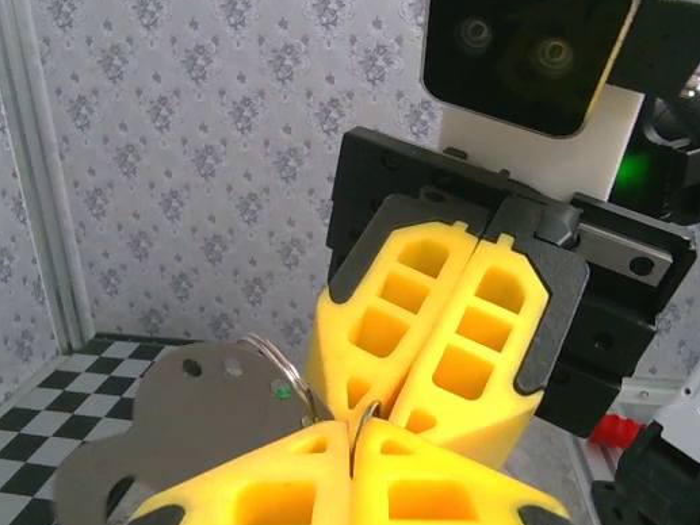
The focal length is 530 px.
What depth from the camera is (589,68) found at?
0.115 meters

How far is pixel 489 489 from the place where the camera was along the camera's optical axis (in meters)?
0.068

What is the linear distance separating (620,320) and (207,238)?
69.1 centimetres

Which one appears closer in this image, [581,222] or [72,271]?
[581,222]

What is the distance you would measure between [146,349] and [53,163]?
30.0 cm

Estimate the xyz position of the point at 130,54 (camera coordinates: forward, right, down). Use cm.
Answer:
(68.6, -28.9, -27.3)

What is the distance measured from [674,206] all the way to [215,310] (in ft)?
2.280

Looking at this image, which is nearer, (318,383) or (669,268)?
(318,383)

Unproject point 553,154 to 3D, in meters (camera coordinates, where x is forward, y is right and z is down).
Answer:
(0.149, 0.057, -0.030)

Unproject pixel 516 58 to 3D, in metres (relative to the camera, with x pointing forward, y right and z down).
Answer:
(0.121, 0.038, -0.047)

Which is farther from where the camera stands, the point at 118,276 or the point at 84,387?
the point at 118,276

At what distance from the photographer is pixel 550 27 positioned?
11.3cm

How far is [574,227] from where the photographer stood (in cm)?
13.8

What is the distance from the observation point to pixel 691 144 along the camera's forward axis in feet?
0.725

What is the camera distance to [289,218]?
74.8 centimetres

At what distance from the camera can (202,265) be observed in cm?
79.5

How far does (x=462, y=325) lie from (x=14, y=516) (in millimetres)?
544

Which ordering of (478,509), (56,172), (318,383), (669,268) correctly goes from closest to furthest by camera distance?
(478,509)
(318,383)
(669,268)
(56,172)

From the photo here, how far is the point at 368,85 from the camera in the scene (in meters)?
0.667

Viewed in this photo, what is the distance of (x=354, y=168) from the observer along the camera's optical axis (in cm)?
16.0

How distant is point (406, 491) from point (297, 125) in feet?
2.178

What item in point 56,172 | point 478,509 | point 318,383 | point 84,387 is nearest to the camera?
point 478,509

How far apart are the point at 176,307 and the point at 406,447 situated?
80.2 centimetres
